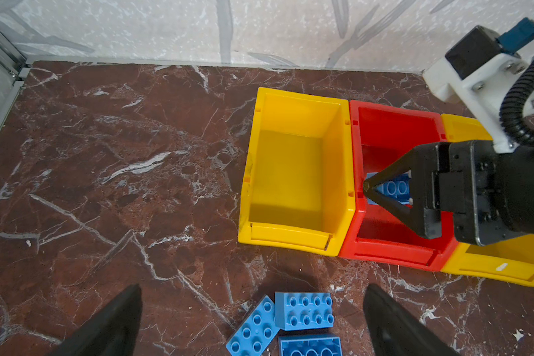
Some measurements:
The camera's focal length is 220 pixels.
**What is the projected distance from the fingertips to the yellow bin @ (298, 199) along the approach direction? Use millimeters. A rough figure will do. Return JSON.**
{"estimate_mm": 204}

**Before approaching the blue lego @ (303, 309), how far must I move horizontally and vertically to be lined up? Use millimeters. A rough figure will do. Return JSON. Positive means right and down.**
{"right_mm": 57, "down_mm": 143}

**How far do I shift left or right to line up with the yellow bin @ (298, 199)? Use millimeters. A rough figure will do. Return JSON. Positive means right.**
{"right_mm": 69}

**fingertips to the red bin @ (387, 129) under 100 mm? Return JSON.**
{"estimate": false}

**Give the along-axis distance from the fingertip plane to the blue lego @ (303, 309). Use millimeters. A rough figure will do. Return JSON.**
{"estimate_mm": 90}

